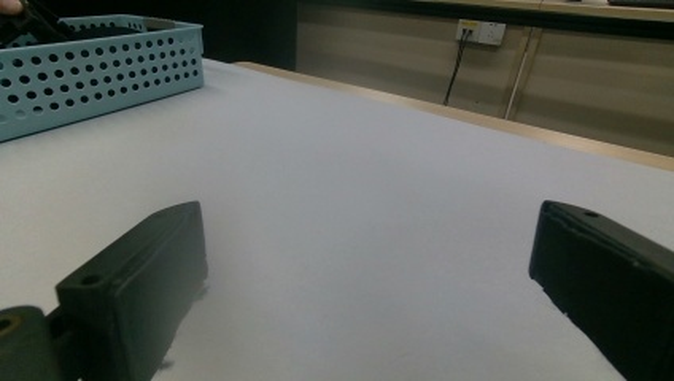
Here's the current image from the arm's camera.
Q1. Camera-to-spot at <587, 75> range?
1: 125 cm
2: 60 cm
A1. 1

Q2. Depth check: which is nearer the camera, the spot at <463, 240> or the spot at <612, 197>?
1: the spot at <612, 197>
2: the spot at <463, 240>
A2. 2

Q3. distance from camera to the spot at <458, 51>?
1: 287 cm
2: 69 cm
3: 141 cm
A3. 3

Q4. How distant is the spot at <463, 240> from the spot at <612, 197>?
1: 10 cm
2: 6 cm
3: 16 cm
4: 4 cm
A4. 3

